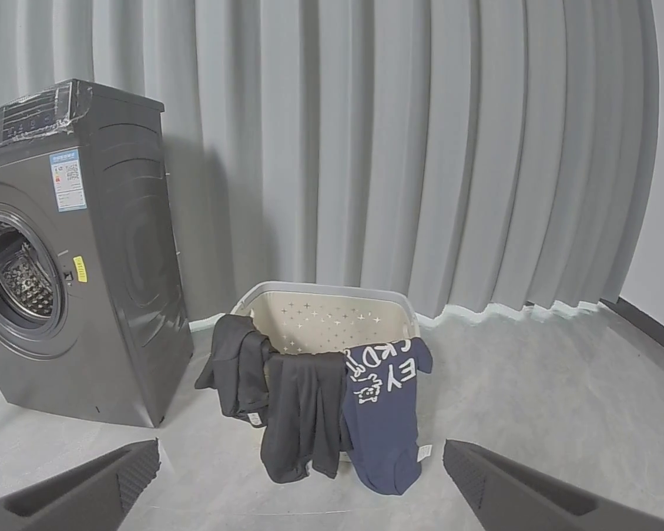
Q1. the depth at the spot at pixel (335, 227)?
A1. Approximately 1132 mm

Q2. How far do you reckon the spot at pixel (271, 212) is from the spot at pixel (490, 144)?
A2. Approximately 890 mm

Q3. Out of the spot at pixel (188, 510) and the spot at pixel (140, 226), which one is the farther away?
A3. The spot at pixel (140, 226)

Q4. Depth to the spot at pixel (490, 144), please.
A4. Approximately 1109 mm

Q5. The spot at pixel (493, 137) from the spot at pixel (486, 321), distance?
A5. Approximately 781 mm

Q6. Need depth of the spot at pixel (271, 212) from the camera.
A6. Approximately 1121 mm

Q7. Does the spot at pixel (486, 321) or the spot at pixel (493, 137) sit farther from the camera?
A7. The spot at pixel (486, 321)

